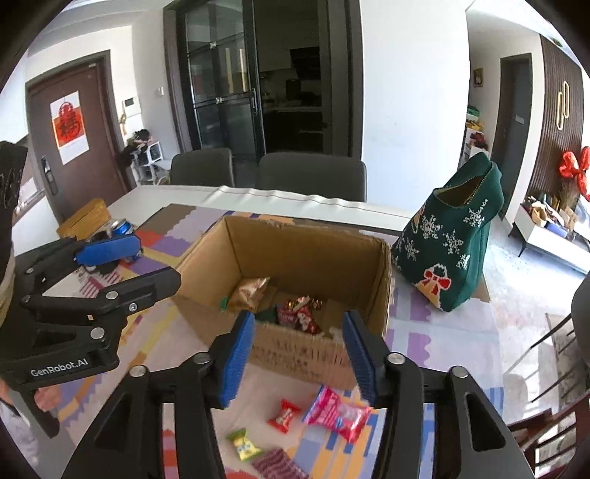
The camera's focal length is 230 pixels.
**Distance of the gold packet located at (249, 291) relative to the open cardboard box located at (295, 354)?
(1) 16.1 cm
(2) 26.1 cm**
(1)

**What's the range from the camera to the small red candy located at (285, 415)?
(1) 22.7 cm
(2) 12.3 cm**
(1)

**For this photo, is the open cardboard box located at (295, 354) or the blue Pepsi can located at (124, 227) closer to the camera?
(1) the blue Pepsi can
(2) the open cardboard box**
(2)

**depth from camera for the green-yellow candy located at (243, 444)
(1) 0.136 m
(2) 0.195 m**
(2)

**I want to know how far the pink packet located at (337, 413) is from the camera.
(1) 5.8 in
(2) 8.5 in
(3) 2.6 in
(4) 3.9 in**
(2)

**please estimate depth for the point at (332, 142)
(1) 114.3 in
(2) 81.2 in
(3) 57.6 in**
(3)

